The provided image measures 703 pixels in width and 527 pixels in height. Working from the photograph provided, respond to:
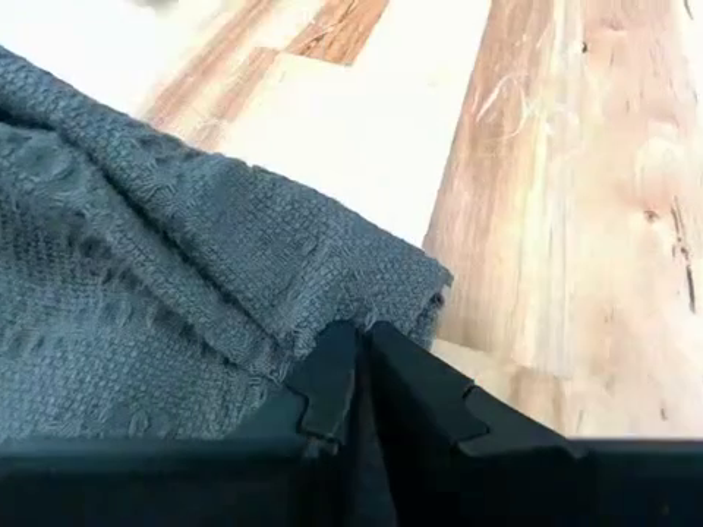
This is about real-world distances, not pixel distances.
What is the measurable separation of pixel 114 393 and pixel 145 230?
45 millimetres

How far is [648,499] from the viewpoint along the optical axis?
0.037m

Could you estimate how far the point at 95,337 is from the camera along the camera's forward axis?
0.128m

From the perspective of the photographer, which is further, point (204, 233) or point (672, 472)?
point (204, 233)

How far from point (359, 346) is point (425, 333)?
30mm

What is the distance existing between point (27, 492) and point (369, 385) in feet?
0.230

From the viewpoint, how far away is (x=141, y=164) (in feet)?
0.429

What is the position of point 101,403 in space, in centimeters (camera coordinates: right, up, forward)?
(-6.5, -3.7, 11.9)

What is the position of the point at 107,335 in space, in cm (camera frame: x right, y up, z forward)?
(-6.8, -2.0, 12.8)

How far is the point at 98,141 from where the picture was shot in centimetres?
13.2

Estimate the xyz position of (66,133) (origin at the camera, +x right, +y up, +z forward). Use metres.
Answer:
(-0.083, 0.038, 0.133)

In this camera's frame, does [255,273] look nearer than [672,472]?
No

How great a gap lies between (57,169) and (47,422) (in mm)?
69

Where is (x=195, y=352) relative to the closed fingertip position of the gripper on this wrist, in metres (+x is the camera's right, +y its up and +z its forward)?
(-0.046, -0.004, 0.017)

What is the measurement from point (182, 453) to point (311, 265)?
0.292 ft

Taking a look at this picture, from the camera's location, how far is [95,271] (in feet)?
0.442

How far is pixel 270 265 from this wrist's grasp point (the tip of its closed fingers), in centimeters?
3.5

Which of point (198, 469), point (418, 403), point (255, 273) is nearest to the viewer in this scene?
point (198, 469)

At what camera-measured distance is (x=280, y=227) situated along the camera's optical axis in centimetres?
12.7

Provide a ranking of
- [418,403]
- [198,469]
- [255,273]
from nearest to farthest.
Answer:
[198,469]
[418,403]
[255,273]

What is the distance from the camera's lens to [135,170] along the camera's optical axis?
0.426 feet

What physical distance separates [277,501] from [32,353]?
12.3cm

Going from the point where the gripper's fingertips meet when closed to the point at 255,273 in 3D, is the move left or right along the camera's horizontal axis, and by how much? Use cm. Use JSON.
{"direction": "left", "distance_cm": 2.9}

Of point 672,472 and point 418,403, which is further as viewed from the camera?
point 418,403

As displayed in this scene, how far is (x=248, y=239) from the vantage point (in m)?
0.127

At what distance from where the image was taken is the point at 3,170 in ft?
0.416
